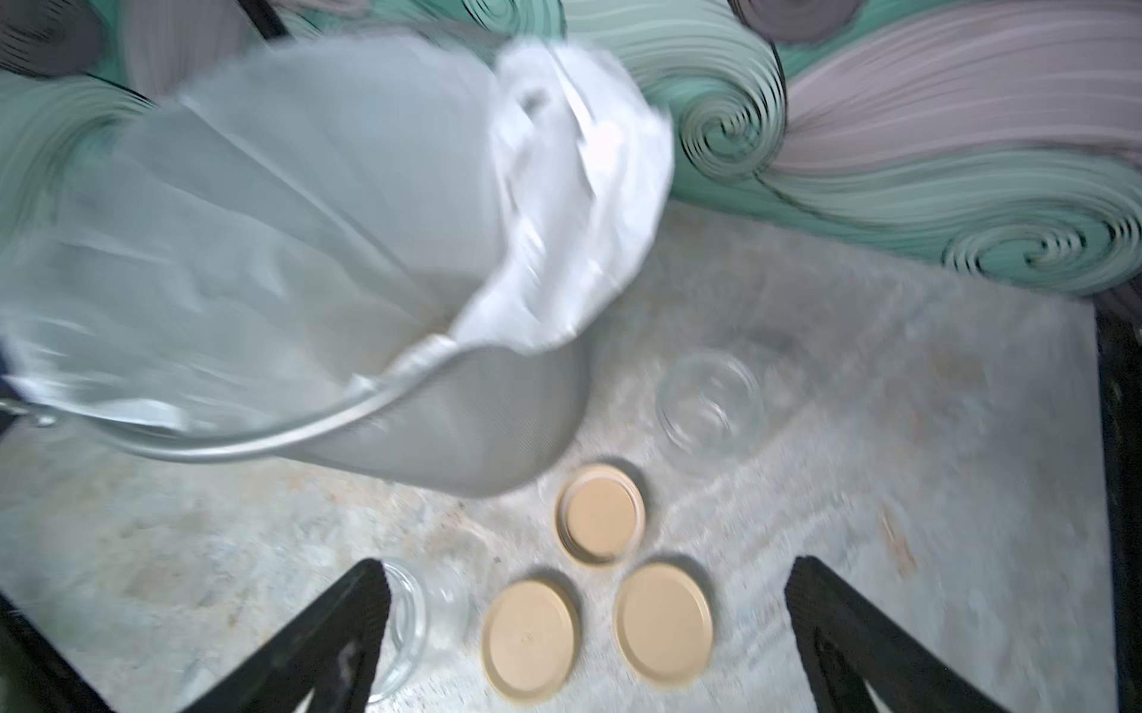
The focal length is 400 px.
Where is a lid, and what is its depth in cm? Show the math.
Location: (664, 622)
Endpoints: (614, 625), (712, 625)
Size in the image = 712 - 614 = 98 px
Actual size ~ 8.1 cm
Depth = focal length * actual size / size in the image = 400 * 8.1 / 98 = 33.1 cm
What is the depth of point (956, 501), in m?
0.36
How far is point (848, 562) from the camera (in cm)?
34.6
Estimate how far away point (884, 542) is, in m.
0.35
